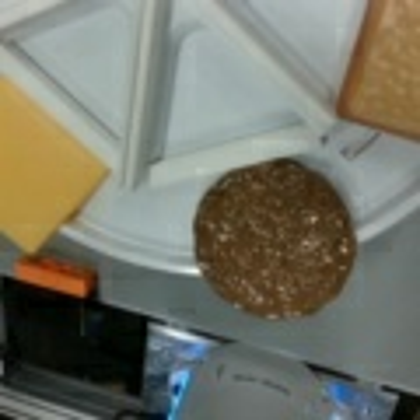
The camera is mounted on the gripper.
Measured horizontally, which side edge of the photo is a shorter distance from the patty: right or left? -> right
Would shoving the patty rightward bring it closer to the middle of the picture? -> no
